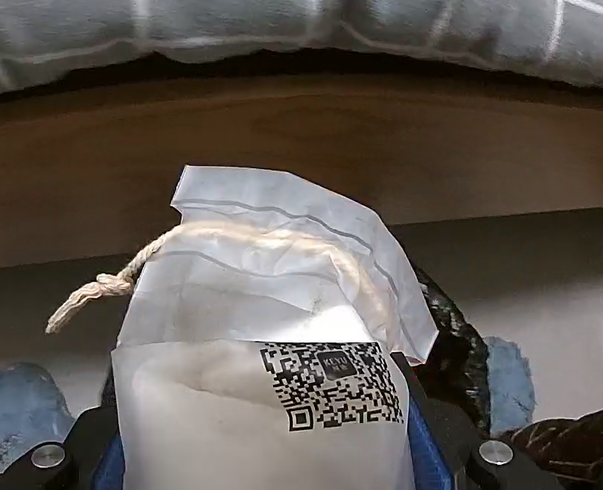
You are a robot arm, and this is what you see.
* **more remote of the point at <314, 418> and the point at <472, 393>:** the point at <472, 393>
* **the point at <402, 77> or the point at <389, 1> in front:** the point at <389, 1>
* **farther item, the point at <50, 32> vs the point at <125, 208>:** the point at <125, 208>
* **viewer distance to the point at <579, 380>:** 64.2 centimetres
* **dist the point at <402, 77> to the point at <314, 418>:** 15.9 centimetres
